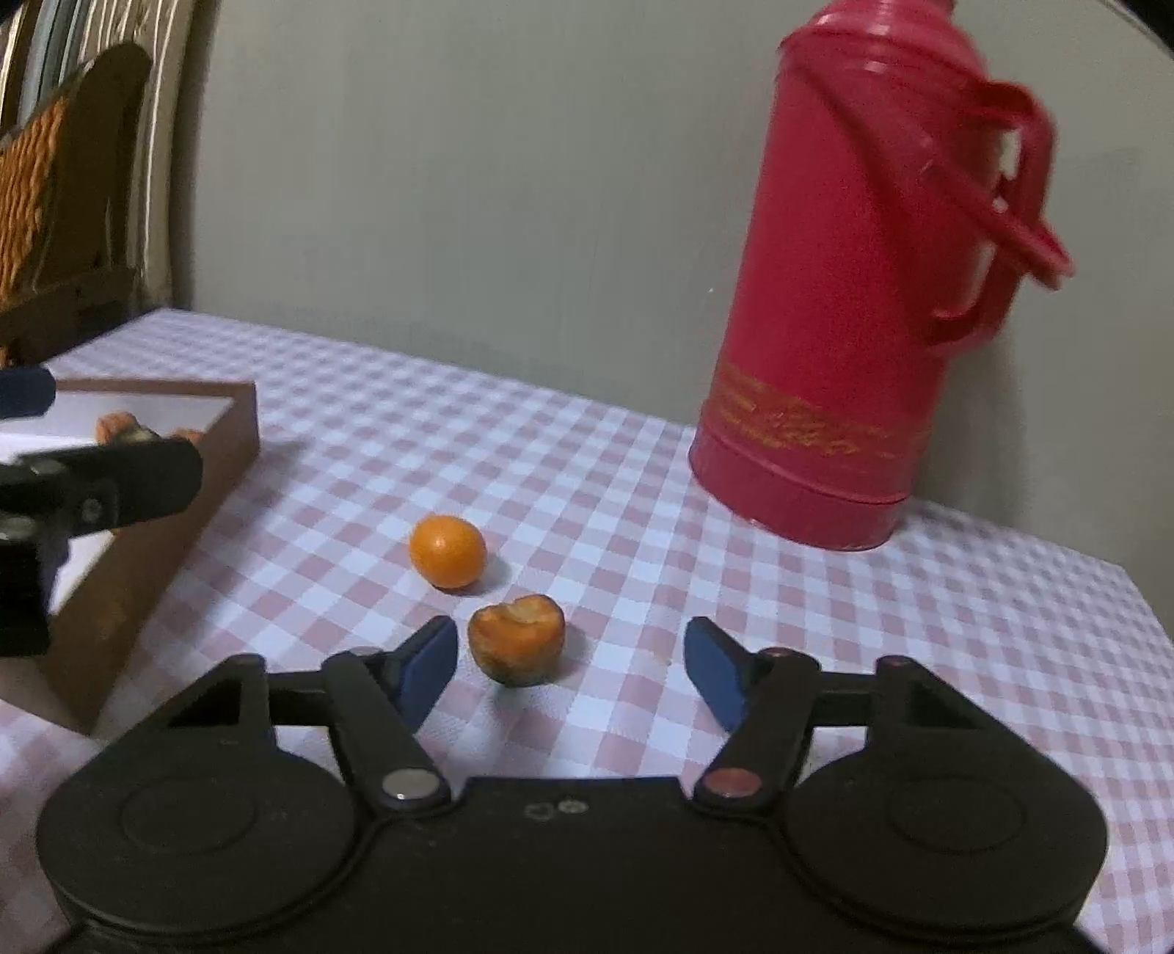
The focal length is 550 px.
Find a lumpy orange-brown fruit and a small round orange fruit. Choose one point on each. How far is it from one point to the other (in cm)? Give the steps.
Lumpy orange-brown fruit: at (518, 641), depth: about 18.3 cm
Small round orange fruit: at (448, 551), depth: about 21.8 cm
Offset in the image plane: about 4.2 cm
Depth offset = 21.8 - 18.3 = 3.5 cm
Total distance = sqrt(offset in the image plane^2 + depth offset^2) = sqrt(4.2^2 + 3.5^2) = 5.5 cm
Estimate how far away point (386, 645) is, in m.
0.195
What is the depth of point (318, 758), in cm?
13.6
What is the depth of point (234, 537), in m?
0.229
